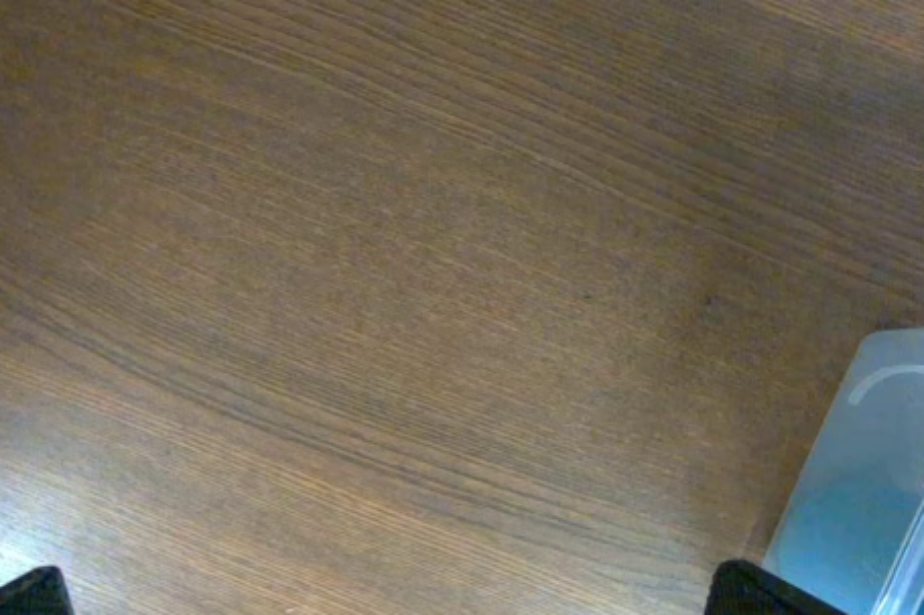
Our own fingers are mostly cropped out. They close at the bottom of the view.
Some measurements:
lateral correction for the container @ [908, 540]	Right.
gripper advance needed to reach the container	9.3 centimeters.
